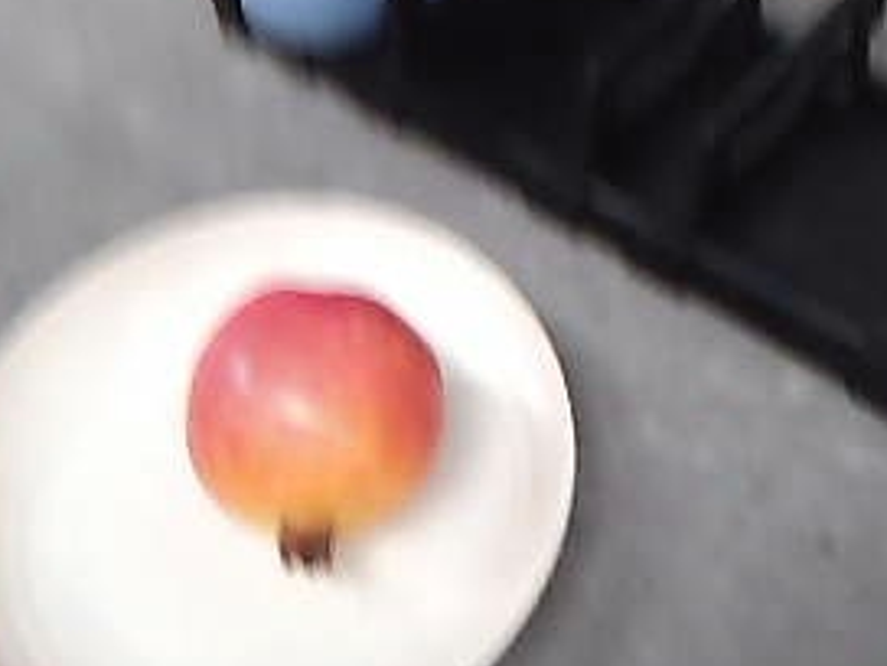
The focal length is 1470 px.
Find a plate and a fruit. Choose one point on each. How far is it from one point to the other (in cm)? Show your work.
Plate: at (86, 625), depth ≈ 45.7 cm
Fruit: at (314, 409), depth ≈ 42.4 cm
Gap in the image plane ≈ 10.1 cm
Depth gap = 45.7 - 42.4 = 3.3 cm
Straight-line distance = √(gap in the image plane² + depth gap²) = √(10.1² + 3.3²) = 10.6 cm
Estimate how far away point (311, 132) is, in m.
0.586
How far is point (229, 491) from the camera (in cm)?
43.7
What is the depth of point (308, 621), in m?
0.452
